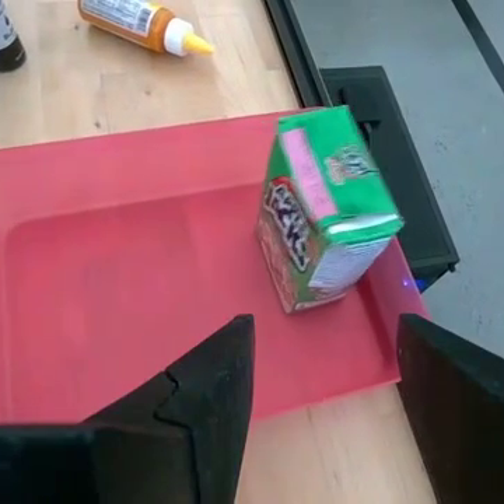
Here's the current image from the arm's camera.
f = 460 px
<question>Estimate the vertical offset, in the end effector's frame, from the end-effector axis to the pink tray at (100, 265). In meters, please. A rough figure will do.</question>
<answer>down 0.06</answer>
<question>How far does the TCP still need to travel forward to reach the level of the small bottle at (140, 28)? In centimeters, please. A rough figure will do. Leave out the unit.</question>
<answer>32</answer>
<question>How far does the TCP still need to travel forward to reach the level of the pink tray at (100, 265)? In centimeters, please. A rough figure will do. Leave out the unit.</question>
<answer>20</answer>
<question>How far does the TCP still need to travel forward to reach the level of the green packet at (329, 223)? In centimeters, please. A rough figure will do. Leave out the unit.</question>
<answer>10</answer>
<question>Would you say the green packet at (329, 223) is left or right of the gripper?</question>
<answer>right</answer>
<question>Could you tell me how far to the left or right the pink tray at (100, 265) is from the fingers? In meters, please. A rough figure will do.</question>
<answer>left 0.14</answer>
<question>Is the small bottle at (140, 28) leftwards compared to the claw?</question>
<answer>Yes.</answer>
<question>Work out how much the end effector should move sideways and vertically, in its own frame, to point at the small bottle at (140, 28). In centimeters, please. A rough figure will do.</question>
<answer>left 13 / up 10</answer>
